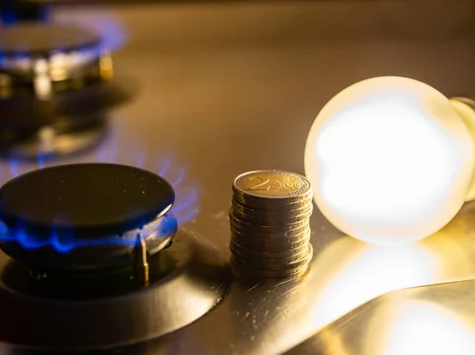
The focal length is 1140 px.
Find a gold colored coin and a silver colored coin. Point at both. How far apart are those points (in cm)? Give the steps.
Gold colored coin: at (271, 185), depth ≈ 38.8 cm
Silver colored coin: at (270, 218), depth ≈ 37.8 cm
Gap in the image plane ≈ 1.1 cm
Depth gap = 38.8 − 37.8 = 1.0 cm
Total distance = √(gap in the image plane² + depth gap²) = √(1.1² + 1.0²) = 1.5 cm
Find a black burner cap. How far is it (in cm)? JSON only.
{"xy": [84, 200], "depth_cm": 36.8}
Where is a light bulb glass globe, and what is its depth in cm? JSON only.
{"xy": [388, 160], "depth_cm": 38.3}
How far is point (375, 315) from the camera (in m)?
0.377
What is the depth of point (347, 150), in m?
0.389
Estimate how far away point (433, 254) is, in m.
0.411
